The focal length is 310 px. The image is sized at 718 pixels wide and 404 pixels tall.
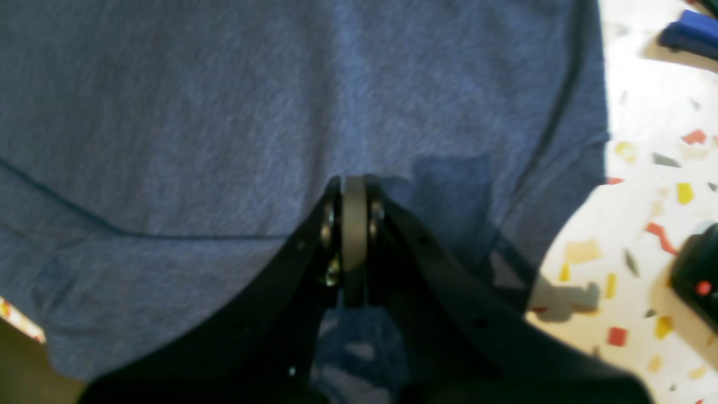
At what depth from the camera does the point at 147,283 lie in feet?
0.581

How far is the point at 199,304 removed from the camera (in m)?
0.174

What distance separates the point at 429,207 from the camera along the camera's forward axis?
0.556 feet

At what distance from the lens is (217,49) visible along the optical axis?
0.620 feet

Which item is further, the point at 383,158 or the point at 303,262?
the point at 383,158

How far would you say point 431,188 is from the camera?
0.170 meters

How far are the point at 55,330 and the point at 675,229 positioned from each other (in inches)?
13.65

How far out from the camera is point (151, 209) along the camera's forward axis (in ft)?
0.597

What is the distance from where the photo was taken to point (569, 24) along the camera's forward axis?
17.9cm

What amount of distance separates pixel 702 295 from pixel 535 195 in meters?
0.089

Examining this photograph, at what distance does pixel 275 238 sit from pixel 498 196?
126 millimetres

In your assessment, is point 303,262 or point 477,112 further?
point 477,112

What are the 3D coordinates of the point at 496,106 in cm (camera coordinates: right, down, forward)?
(7.6, -5.4, 17.3)

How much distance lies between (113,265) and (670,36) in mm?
342

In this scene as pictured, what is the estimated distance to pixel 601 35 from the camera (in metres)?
0.177

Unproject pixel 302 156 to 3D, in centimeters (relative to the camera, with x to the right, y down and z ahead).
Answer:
(-3.4, -2.6, 17.8)

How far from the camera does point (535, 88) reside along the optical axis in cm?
17.3

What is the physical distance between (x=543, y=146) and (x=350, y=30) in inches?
5.10

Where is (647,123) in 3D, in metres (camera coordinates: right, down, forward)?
(0.159, -0.044, 0.169)

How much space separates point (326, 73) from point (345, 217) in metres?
0.121

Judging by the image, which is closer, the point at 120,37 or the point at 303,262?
the point at 303,262
